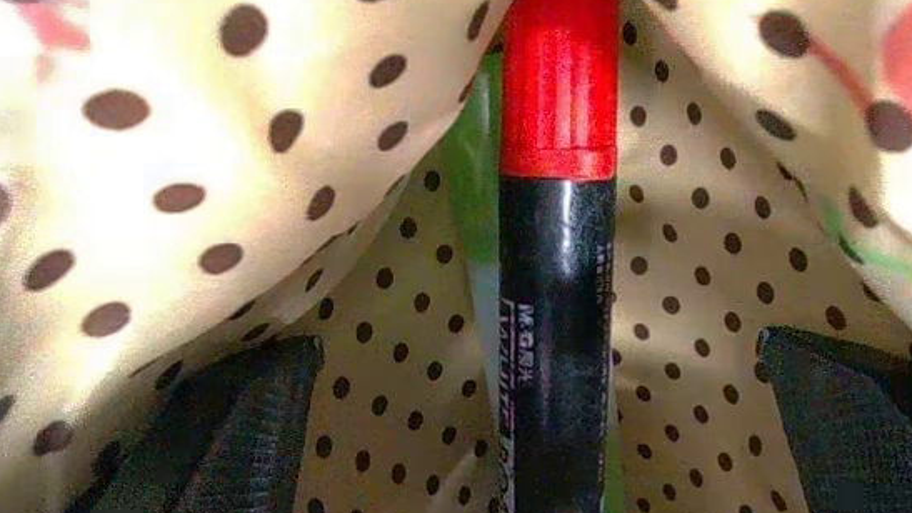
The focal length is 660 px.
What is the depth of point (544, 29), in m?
0.082
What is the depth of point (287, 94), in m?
0.062
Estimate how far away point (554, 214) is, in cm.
9.7
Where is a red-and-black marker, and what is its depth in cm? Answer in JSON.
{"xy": [559, 59], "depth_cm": 8.5}
